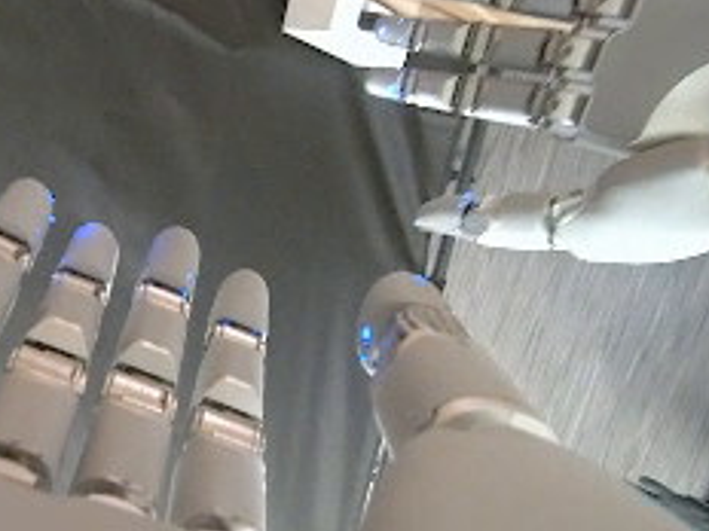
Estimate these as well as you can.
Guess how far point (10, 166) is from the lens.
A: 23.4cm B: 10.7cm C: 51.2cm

C: 51.2cm

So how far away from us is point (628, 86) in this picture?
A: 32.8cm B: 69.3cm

A: 32.8cm

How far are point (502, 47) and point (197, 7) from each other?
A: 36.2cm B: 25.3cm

A: 36.2cm

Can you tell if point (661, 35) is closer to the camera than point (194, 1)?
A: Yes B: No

A: Yes

